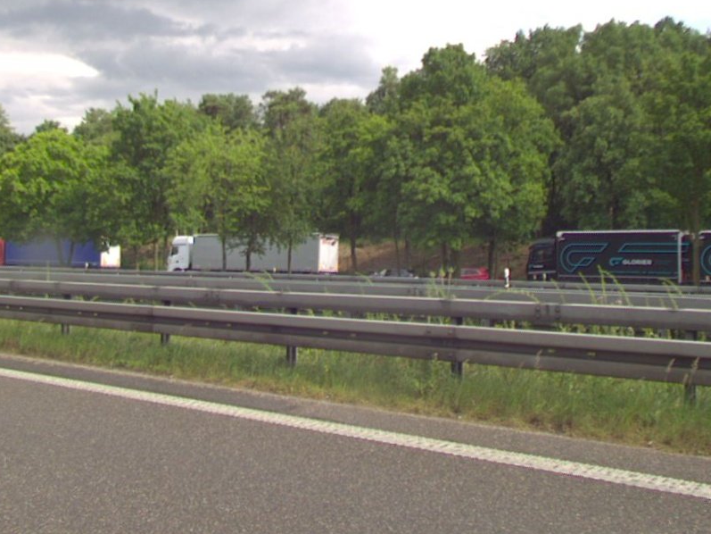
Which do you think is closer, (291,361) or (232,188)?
(291,361)

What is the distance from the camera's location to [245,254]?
197 ft

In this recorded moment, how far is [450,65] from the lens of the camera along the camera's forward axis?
43785mm

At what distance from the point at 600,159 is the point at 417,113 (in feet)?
77.5

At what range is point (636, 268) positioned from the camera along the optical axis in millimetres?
55016

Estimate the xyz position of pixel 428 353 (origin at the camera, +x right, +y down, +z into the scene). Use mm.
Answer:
(627, 730, 7928)

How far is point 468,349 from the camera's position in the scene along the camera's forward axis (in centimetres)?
776

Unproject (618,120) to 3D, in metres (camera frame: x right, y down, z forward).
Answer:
(17.41, -9.56, 60.58)

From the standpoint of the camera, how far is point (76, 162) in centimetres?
6005

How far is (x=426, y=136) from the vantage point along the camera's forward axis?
40.7 metres

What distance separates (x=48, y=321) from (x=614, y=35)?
65.7 metres

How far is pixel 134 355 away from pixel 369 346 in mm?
3184

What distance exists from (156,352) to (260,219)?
47.0 m

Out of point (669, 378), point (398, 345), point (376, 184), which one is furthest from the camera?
point (376, 184)

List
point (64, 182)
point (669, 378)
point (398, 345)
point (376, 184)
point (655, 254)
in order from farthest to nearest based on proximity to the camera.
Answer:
point (64, 182) → point (655, 254) → point (376, 184) → point (398, 345) → point (669, 378)

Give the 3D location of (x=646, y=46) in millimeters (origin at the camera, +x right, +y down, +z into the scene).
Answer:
(22256, -16477, 69837)

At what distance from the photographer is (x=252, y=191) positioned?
5224cm

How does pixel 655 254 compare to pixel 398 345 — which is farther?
pixel 655 254

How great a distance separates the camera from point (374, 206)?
44390mm

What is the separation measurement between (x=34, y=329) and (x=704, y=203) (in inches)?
1343

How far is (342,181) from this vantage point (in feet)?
151

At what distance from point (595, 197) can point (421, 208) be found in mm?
26095

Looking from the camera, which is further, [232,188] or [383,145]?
[232,188]
